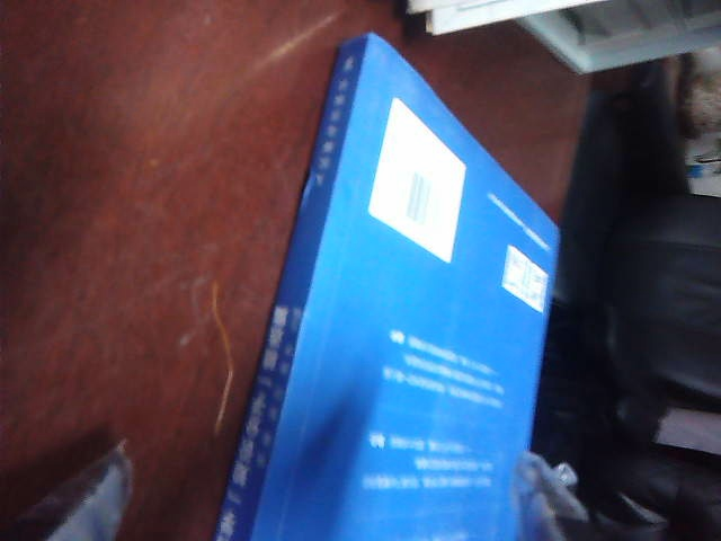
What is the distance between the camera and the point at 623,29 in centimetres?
33.0

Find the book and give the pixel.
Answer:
(417, 373)

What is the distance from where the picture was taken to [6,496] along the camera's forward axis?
10.4 cm
